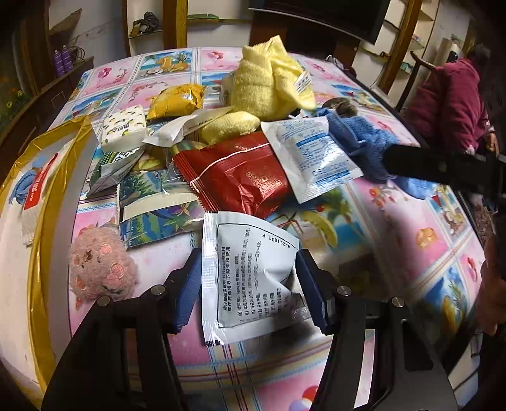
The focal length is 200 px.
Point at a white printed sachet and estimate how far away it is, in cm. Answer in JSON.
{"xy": [252, 293], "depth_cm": 9.9}
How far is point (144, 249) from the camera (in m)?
0.127
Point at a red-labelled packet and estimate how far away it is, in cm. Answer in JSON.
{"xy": [239, 174], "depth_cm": 13.6}
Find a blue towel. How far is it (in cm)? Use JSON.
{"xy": [366, 143], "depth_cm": 17.3}
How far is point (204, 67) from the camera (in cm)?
33.4
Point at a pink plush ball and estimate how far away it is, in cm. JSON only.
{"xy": [102, 268], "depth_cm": 9.1}
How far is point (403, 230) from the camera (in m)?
0.162
